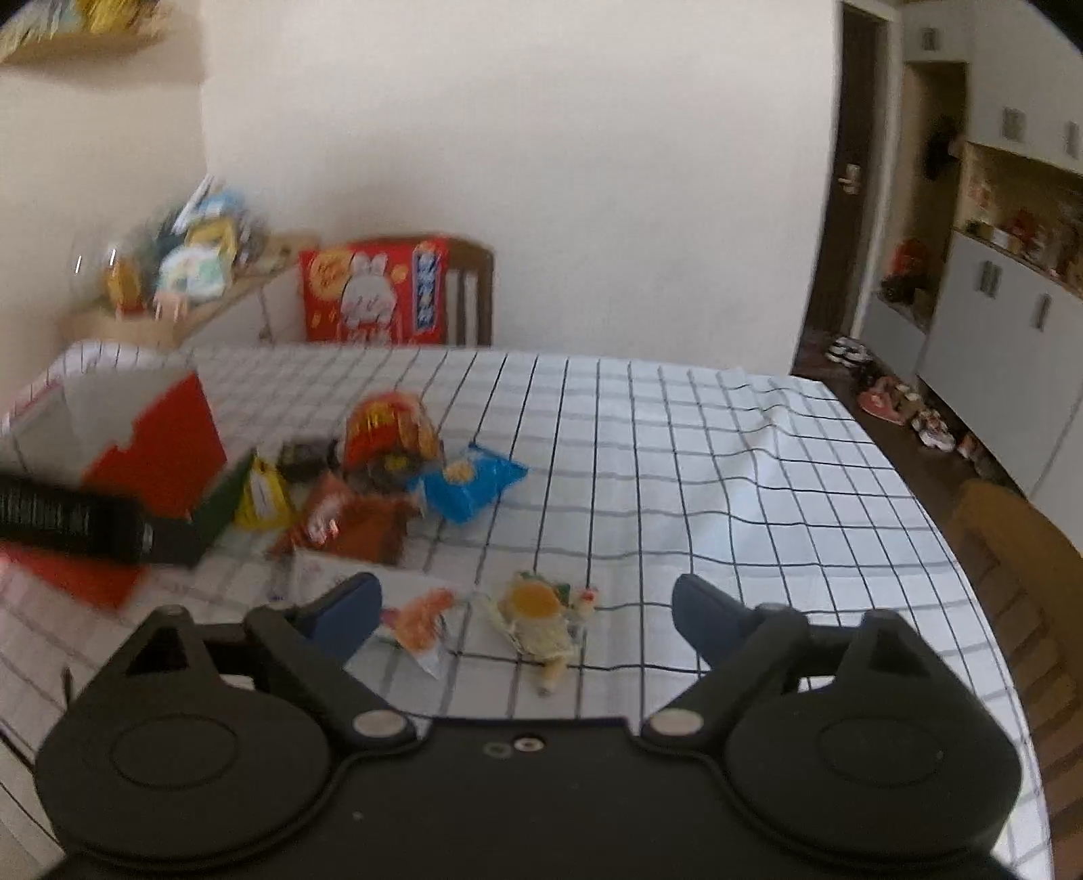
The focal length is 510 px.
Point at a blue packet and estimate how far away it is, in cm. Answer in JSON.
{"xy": [471, 481], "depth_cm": 37.9}
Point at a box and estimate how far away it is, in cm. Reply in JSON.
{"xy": [163, 441], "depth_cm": 34.5}
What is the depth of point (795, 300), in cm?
114.9
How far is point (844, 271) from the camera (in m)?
2.47
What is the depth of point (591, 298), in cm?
119.9
